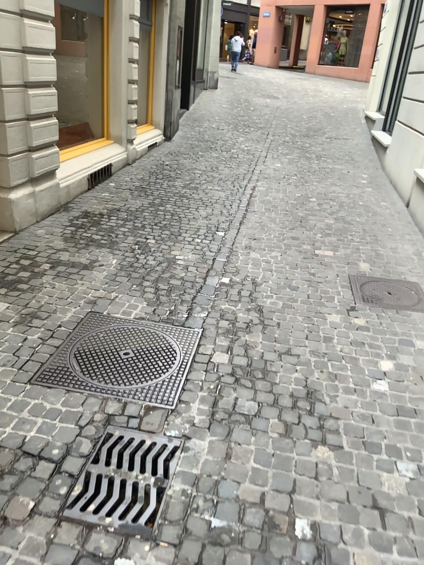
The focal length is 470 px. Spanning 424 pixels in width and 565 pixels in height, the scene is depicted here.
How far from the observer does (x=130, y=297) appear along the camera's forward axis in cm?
348

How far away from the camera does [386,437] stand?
2336 millimetres

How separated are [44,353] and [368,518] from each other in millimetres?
1905

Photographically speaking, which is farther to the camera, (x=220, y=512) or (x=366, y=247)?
(x=366, y=247)

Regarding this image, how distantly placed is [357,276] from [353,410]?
5.98 feet

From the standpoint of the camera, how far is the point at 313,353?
9.80 ft

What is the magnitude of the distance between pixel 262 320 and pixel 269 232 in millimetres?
1815

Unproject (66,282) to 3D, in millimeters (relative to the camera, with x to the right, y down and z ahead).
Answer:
(-1108, 47, 3588)

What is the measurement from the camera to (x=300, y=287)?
3.84m

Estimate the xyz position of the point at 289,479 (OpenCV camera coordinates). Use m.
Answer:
(0.34, 0.89, 2.06)

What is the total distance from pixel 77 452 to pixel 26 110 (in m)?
3.33

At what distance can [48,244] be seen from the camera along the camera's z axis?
4.21 metres

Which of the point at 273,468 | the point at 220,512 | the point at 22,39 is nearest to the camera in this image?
the point at 220,512

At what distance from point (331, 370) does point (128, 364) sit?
1214 mm

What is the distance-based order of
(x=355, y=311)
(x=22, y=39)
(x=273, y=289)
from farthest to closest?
(x=22, y=39) → (x=273, y=289) → (x=355, y=311)

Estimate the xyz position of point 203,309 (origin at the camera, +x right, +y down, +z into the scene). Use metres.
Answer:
(-0.06, 0.24, 3.43)

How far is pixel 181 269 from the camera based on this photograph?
13.1ft

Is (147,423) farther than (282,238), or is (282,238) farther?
(282,238)

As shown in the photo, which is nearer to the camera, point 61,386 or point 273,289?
point 61,386

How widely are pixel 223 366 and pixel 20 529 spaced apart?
1378 mm

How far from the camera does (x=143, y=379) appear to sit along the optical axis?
2635 mm

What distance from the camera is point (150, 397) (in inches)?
98.5

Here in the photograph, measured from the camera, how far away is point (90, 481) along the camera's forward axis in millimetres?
2021
